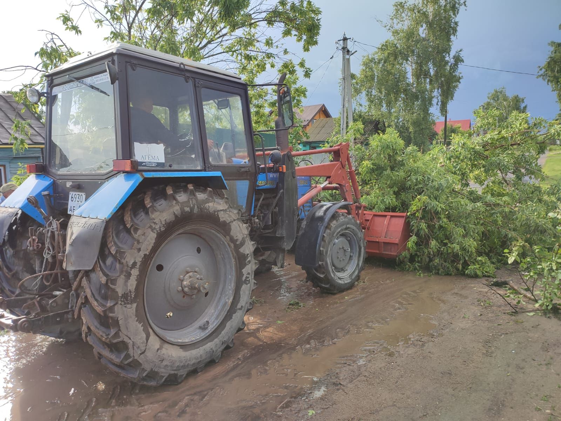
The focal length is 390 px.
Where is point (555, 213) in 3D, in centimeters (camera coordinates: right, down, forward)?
(301, 3, 425)

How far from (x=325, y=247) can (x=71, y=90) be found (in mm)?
3307

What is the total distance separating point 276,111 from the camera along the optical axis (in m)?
5.00

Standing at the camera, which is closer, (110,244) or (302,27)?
(110,244)

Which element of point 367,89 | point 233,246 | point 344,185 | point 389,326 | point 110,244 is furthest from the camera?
point 367,89

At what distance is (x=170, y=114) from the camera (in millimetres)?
3416

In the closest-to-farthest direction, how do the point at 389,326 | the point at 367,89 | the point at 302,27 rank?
the point at 389,326, the point at 302,27, the point at 367,89

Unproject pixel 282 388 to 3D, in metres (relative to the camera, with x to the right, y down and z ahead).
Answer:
(0.02, 1.39, 3.04)

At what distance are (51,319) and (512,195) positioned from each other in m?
6.91

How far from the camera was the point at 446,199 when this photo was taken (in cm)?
625

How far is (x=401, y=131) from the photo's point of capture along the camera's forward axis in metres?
28.9

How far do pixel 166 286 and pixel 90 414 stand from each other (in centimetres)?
100

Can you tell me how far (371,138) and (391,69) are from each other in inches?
941

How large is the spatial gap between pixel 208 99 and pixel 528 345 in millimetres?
3832

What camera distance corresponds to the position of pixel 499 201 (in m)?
6.41

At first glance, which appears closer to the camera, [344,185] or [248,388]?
[248,388]

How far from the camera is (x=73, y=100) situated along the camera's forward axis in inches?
140

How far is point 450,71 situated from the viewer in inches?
1107

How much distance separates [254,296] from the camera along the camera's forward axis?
536 cm

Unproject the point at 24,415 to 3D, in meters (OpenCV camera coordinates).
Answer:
(-1.79, 1.43, 2.72)

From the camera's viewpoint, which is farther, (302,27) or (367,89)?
(367,89)

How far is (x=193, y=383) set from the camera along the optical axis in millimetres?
3105

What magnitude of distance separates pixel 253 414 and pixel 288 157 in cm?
292
